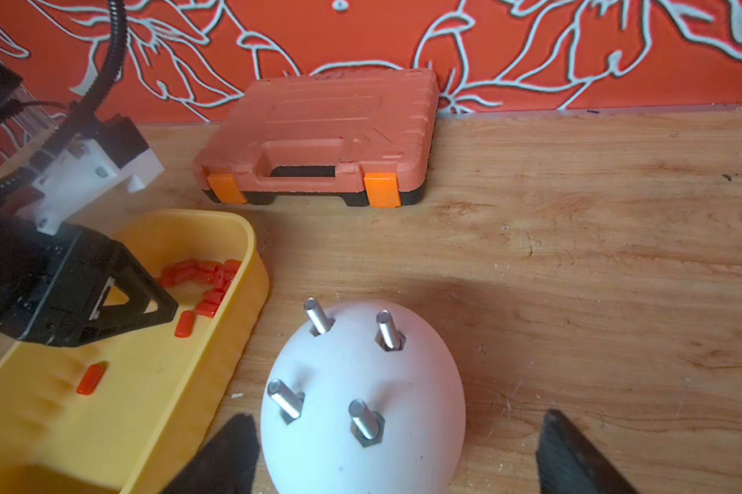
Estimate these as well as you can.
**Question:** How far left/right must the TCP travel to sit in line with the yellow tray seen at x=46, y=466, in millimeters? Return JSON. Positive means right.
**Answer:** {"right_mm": -277}

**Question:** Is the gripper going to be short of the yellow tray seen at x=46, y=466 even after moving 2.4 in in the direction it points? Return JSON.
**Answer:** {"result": true}

